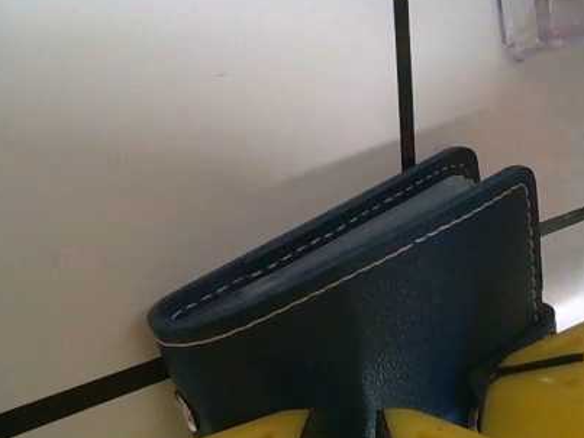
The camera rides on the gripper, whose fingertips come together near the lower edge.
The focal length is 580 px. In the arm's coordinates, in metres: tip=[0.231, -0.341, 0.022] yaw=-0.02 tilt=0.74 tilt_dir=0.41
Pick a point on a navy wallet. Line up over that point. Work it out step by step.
Navy wallet: pixel (368, 295)
Going straight down, the gripper lands at: (340, 431)
Offset right in the image ~ 0.005 m
Offset up in the image ~ 0.023 m
Image right, in the arm's axes = (cos(yaw), sin(yaw)) = (cos(-0.02), sin(-0.02)) = (1.000, -0.020)
Image up, in the arm's axes = (-sin(yaw), cos(yaw)) = (0.020, 1.000)
Move = offset right * image right + offset up * image up = 0.005 * (1.000, -0.020) + 0.023 * (0.020, 1.000) = (0.005, 0.023) m
Goal = tip + move = (0.231, -0.341) + (0.005, 0.023) = (0.236, -0.318) m
Distance to move = sqrt(0.005**2 + 0.023**2) = 0.024 m
Lined up to begin with (within 0.02 m)? 0.024 >= 0.02, so no
